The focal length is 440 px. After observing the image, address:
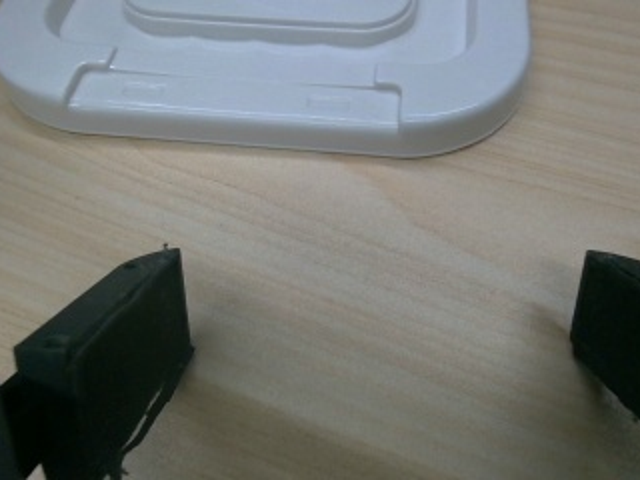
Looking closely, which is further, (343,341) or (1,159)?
(1,159)

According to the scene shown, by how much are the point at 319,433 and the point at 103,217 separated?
0.260ft

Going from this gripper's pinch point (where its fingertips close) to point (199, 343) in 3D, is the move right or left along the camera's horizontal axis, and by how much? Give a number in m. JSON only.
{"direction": "left", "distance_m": 0.042}

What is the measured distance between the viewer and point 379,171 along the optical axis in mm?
121

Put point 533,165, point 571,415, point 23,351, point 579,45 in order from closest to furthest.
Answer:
point 23,351, point 571,415, point 533,165, point 579,45

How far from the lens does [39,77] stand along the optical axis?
0.414ft

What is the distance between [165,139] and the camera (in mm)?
128

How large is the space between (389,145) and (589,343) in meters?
0.068

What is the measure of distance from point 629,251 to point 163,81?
0.440 feet

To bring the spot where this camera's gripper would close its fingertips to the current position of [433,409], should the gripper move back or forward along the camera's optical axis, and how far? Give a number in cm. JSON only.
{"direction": "back", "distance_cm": 2.0}

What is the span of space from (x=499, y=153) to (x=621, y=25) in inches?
3.03

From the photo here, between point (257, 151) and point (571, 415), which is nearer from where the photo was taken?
point (571, 415)

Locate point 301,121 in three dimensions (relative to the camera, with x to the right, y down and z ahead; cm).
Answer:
(-0.5, -3.2, 11.8)

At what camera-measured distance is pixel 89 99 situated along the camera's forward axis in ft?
0.408

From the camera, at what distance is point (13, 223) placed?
0.391ft

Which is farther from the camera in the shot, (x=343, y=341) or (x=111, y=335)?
(x=343, y=341)

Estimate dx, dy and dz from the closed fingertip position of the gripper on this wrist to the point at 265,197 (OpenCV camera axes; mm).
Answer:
(-29, -18, 7)

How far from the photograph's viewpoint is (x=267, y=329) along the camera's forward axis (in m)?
0.102

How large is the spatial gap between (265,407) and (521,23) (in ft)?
0.430

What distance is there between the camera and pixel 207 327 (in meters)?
0.103

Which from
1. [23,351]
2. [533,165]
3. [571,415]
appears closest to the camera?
[23,351]

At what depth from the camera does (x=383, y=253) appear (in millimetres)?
110

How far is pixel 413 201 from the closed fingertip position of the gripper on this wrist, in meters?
0.021

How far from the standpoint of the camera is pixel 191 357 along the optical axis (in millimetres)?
99

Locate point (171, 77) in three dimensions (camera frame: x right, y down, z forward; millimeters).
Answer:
(-43, -47, 127)

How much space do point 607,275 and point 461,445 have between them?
0.146 feet

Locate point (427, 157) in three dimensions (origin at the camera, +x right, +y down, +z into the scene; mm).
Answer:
(31, -24, 123)
